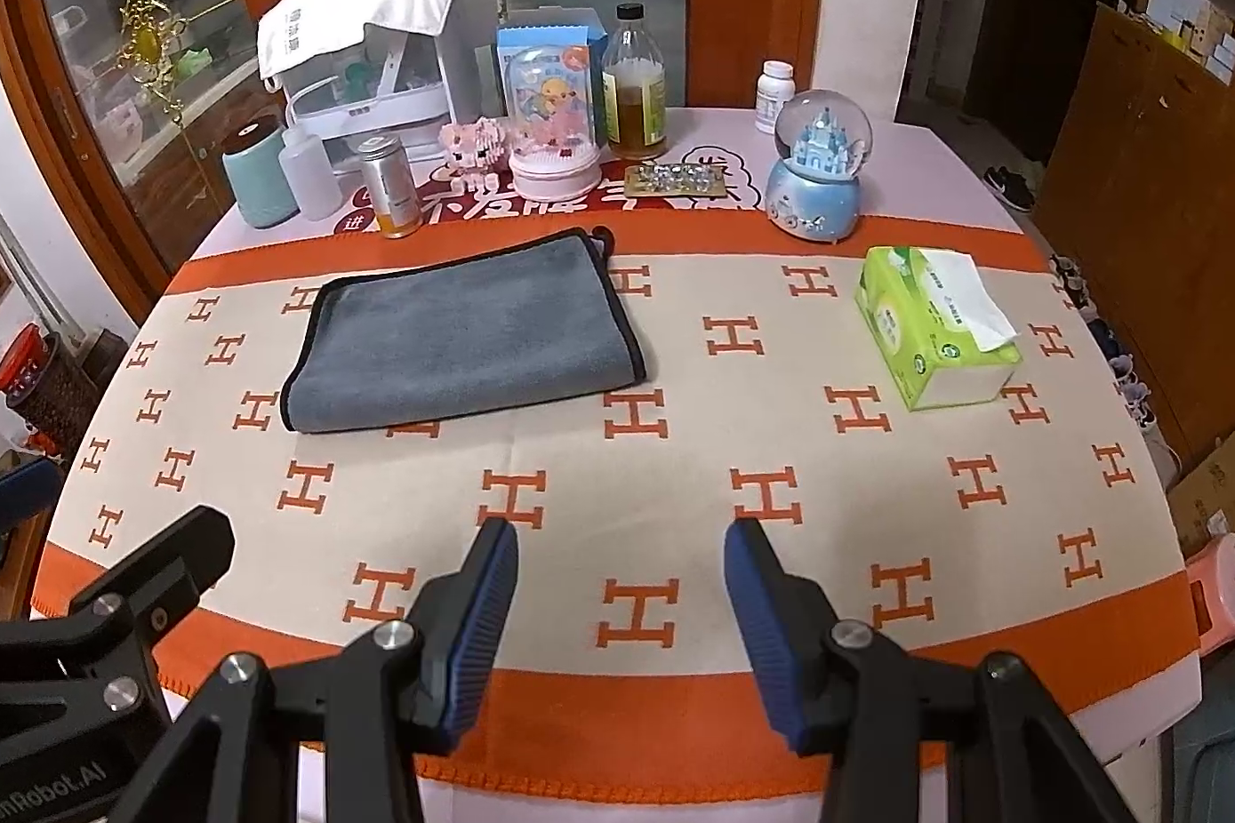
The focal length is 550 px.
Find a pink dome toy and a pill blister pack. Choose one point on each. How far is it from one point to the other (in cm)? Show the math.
Pink dome toy: pixel (551, 132), depth ≈ 56.0 cm
Pill blister pack: pixel (675, 182), depth ≈ 59.4 cm
Offset in the image plane ≈ 14.9 cm
Depth offset = 59.4 - 56.0 = 3.4 cm
Total distance = √(offset in the image plane² + depth offset²) = √(14.9² + 3.4²) = 15.3 cm
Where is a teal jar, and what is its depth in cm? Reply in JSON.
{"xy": [257, 173], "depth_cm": 55.9}
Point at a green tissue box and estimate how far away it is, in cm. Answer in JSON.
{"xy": [938, 328], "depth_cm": 36.7}
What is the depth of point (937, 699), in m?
0.067
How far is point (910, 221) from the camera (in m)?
0.556
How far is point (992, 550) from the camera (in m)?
0.317
